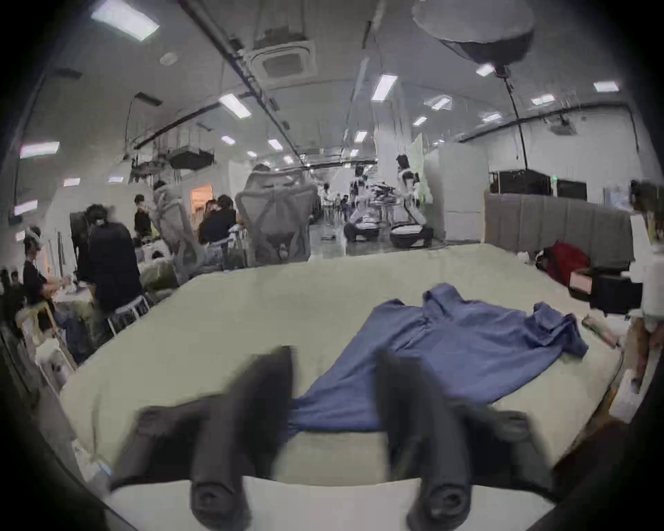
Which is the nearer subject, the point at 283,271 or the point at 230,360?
the point at 230,360

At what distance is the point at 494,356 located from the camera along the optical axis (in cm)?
26.9

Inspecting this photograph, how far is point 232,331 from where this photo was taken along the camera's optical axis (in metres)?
0.504

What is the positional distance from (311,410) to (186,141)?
805.2cm

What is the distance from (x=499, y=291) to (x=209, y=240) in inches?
78.55

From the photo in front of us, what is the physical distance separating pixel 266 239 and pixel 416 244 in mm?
2468

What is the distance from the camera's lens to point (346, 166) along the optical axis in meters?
6.935

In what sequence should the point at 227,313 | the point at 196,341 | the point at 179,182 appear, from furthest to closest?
the point at 179,182
the point at 227,313
the point at 196,341

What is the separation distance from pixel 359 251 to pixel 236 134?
6500 mm

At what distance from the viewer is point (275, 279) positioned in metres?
0.894

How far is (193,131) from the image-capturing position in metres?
4.673

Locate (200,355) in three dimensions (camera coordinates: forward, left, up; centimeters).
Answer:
(39.9, 33.9, -23.0)

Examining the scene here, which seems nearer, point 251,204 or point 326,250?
point 251,204

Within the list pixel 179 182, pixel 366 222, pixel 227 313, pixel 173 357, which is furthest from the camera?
pixel 179 182

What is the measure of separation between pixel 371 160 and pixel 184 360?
8.068 m

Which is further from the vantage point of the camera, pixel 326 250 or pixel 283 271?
pixel 326 250

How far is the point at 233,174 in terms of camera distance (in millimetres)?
5831

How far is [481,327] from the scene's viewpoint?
35.9 centimetres

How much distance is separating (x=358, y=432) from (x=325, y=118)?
8.247m

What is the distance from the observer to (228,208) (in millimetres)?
1720

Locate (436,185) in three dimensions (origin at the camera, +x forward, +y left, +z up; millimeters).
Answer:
(2962, -1818, 1416)

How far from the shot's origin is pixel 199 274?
134.9cm

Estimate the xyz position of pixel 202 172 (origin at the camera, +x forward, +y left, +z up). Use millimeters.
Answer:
(5560, 4679, 3366)
